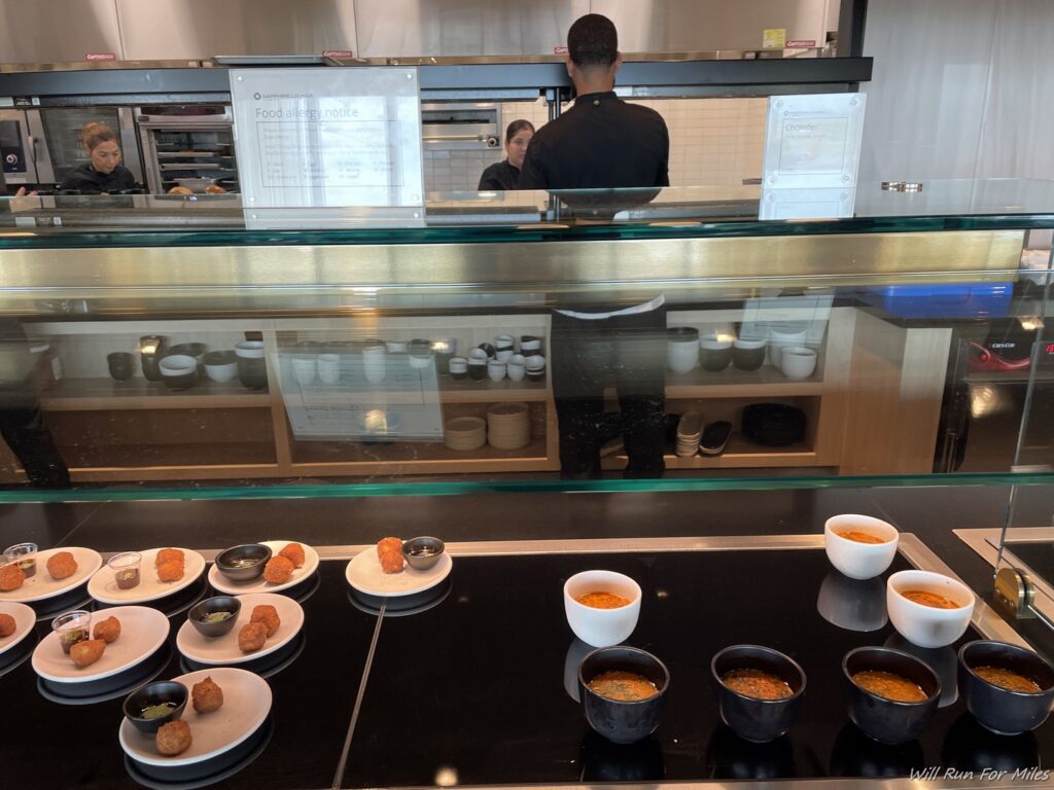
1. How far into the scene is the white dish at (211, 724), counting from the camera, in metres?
0.93
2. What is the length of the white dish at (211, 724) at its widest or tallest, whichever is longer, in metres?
0.15
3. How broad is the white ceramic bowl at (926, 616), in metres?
0.10
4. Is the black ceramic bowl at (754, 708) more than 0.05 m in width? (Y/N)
Y
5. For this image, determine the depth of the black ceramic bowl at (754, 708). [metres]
0.89
